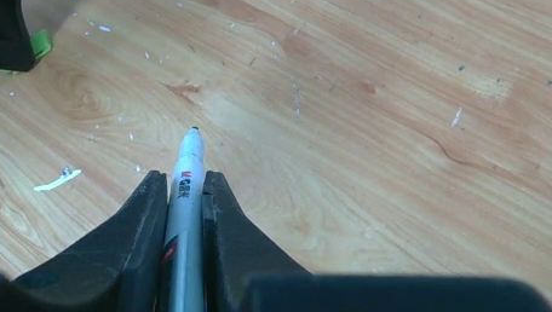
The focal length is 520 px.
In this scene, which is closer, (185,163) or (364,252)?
(185,163)

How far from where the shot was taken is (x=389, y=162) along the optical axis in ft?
1.00

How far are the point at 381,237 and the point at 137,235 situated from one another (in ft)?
0.72

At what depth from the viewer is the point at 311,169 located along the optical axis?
30.7cm

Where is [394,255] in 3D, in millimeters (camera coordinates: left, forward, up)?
(-62, 295, -53)

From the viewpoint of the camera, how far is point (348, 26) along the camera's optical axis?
32.0cm

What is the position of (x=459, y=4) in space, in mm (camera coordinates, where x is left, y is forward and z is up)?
(-107, 316, 90)

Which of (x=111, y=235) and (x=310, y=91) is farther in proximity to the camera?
(x=310, y=91)

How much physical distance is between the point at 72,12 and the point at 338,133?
0.20m

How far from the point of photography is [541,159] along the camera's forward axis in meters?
0.30

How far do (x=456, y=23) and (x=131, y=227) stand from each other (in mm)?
268

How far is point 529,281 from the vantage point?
0.943 feet

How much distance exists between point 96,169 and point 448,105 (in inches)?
8.41

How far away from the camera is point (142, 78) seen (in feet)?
1.07

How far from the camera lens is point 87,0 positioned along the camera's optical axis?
342mm

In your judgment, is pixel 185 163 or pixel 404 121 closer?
pixel 185 163

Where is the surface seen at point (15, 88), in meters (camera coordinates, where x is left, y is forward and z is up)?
(0.179, 0.336, 0.046)

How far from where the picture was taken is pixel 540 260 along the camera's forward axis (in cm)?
28.8

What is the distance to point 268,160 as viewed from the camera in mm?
310

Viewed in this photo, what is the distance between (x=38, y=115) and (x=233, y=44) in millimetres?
139

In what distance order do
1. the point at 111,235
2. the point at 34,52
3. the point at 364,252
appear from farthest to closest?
the point at 34,52 → the point at 364,252 → the point at 111,235

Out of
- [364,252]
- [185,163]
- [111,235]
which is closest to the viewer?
[111,235]

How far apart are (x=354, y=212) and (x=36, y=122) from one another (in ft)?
0.69
